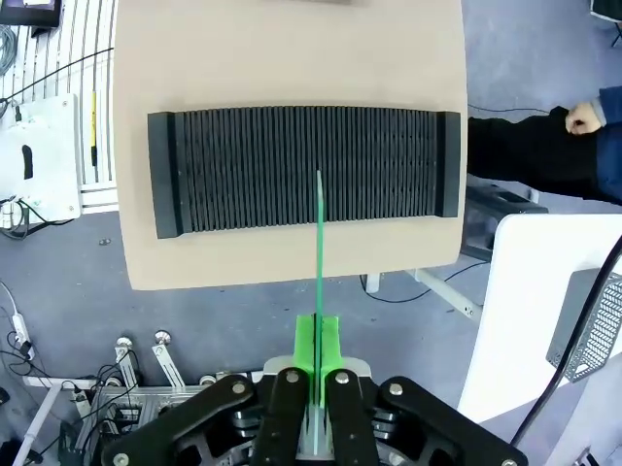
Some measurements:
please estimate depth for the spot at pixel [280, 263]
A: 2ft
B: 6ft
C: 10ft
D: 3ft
A
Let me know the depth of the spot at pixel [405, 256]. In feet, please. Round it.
2ft
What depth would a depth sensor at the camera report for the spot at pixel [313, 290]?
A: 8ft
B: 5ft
B
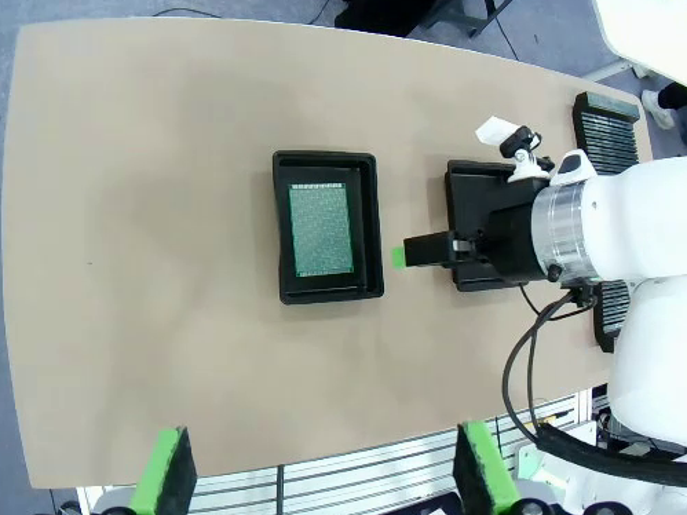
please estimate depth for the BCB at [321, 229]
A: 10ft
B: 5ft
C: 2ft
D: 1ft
C
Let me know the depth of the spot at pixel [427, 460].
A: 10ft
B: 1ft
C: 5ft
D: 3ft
D
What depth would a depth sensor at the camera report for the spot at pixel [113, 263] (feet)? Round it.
2ft
